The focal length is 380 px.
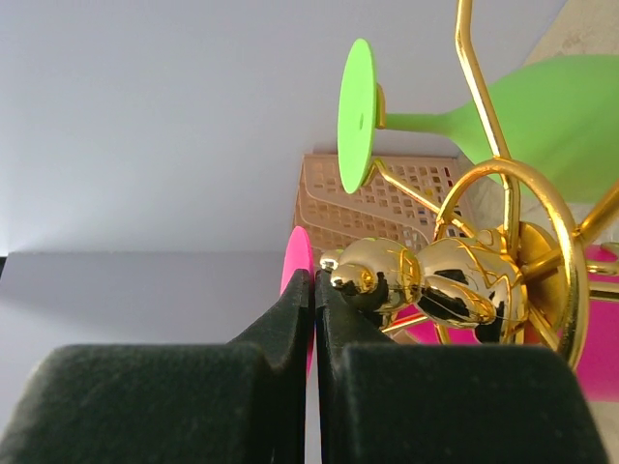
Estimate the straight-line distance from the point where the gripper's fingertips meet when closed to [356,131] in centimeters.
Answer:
8.0

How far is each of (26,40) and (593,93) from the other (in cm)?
55.7

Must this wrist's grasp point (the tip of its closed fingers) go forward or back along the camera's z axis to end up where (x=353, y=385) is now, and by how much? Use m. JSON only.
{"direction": "back", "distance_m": 0.116}

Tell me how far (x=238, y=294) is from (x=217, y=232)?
0.156 meters

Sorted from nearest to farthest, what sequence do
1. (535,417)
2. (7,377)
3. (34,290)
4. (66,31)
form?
(535,417), (66,31), (7,377), (34,290)

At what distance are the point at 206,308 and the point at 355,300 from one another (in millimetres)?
801

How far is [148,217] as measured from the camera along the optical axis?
785mm

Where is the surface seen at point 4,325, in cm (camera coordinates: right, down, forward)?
(-65.5, 18.5, 78.8)

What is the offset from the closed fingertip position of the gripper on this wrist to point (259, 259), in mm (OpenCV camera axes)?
(-138, 40, 794)

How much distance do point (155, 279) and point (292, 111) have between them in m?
0.547

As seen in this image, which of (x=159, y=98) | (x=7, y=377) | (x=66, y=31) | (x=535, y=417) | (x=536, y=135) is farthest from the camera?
(x=7, y=377)

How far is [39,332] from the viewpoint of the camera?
79.3cm

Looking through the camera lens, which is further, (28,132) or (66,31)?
(28,132)

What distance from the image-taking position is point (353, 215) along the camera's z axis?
2.266 feet

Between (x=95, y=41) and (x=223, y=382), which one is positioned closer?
(x=223, y=382)

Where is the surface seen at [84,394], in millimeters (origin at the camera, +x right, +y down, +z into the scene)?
(-20, 13, 32)

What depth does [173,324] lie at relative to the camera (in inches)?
33.20

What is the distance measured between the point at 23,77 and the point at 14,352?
58.2 cm

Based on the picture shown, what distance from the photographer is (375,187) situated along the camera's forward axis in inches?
24.64

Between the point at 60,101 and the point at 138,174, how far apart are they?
0.557ft

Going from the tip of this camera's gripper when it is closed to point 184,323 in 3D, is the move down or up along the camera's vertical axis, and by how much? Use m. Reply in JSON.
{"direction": "down", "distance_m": 0.177}

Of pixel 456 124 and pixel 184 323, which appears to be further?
pixel 184 323

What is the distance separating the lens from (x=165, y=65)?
478 millimetres

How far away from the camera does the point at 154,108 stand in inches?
21.17

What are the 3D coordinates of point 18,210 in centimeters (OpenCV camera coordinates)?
(-57.3, -5.2, 72.2)

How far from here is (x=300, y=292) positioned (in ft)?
0.380

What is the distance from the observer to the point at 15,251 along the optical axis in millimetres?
858
